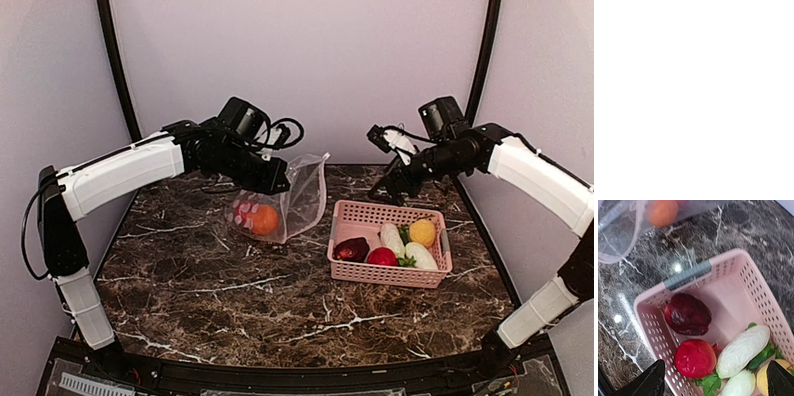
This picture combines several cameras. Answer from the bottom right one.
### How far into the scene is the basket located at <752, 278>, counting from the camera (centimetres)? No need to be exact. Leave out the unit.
24

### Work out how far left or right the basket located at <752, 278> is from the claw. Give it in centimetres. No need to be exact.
6 to the right

